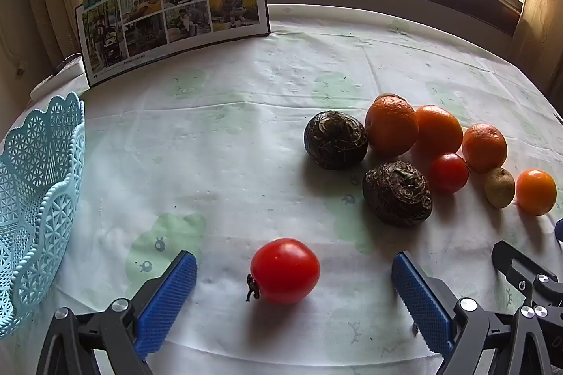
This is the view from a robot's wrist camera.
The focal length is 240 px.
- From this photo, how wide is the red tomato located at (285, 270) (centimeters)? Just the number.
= 2.9
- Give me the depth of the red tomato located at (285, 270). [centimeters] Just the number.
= 8.9
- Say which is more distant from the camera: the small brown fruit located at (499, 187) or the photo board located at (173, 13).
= photo board
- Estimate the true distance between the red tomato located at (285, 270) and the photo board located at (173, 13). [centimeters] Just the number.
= 35.7
